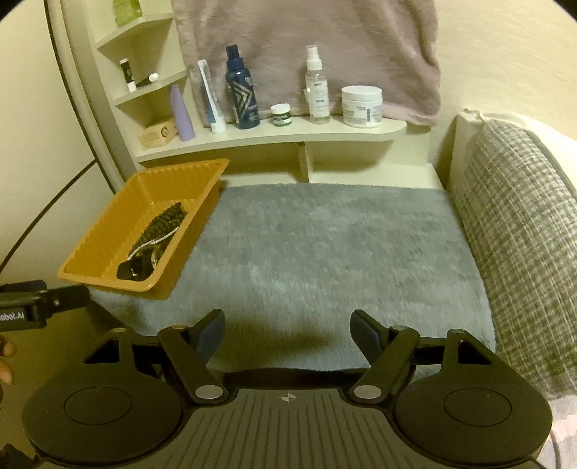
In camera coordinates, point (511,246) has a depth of 218 millimeters.
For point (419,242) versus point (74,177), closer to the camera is point (419,242).
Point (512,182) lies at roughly 224 millimeters from the camera.
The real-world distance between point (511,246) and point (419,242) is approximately 124 millimeters.
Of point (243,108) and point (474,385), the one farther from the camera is point (243,108).
